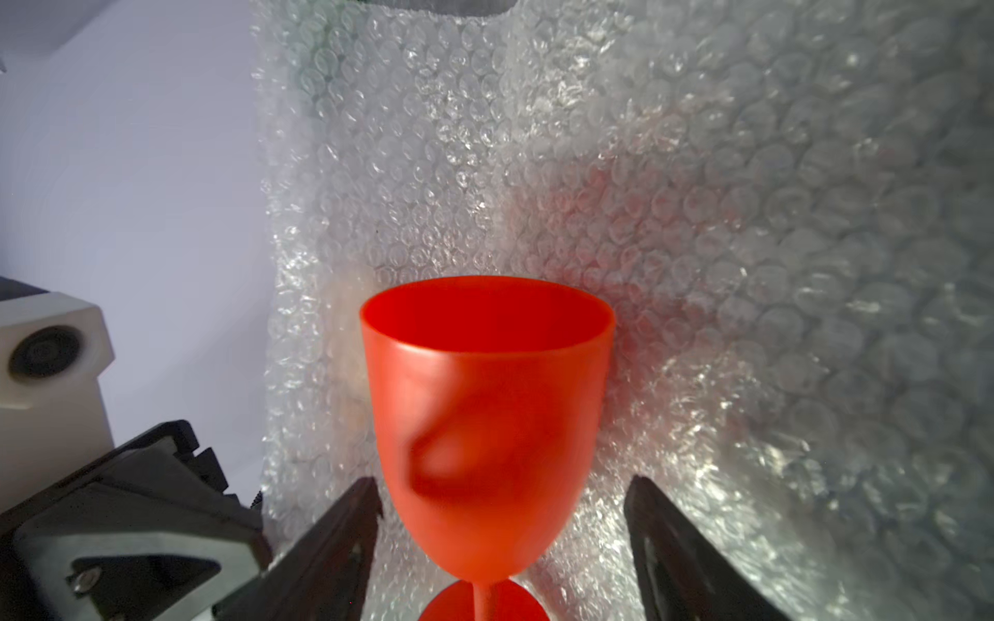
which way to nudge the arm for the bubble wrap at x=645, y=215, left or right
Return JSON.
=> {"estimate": "right"}
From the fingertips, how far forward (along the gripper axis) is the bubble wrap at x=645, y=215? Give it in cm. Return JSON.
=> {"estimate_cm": 5}
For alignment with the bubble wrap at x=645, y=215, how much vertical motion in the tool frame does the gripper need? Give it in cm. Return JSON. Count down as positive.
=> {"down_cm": -6}
